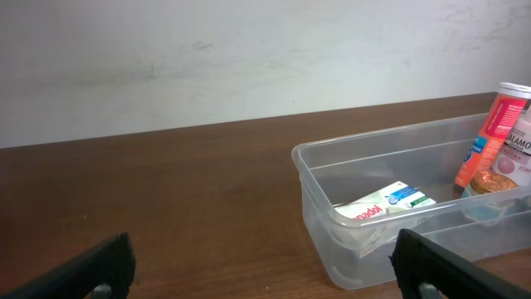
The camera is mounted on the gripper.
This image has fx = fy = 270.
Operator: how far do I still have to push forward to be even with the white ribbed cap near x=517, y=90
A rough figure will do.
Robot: About 23 cm
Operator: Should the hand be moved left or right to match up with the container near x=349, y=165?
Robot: Right
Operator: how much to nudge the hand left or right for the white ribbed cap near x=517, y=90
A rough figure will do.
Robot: Right 28 cm
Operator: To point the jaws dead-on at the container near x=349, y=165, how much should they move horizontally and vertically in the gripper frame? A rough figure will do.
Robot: Right 10 cm; down 9 cm
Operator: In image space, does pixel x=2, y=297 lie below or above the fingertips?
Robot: Below
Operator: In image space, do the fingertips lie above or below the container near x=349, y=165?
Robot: Below
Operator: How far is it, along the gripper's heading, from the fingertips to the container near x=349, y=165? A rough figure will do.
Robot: About 21 cm
